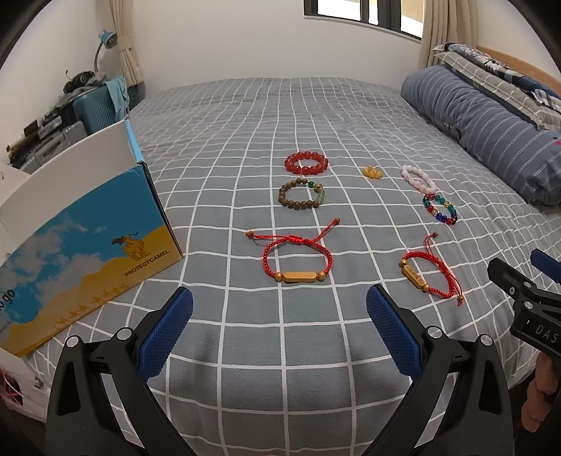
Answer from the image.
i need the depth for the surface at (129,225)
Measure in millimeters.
149
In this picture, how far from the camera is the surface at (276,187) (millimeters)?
292
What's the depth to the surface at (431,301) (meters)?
0.163
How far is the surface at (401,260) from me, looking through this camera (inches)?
7.7
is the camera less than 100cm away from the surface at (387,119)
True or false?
true
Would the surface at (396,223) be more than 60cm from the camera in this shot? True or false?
false
